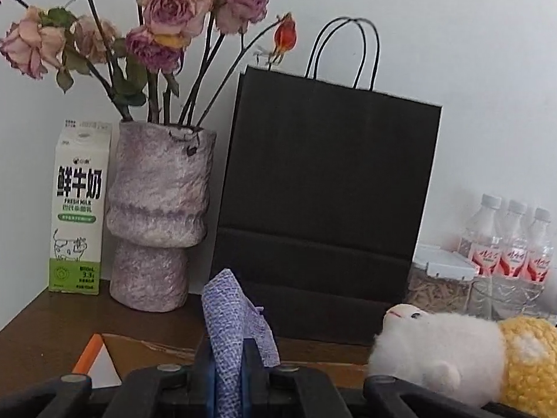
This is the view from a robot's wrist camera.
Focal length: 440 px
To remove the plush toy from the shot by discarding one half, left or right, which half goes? right
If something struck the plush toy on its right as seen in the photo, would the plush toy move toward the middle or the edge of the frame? the middle
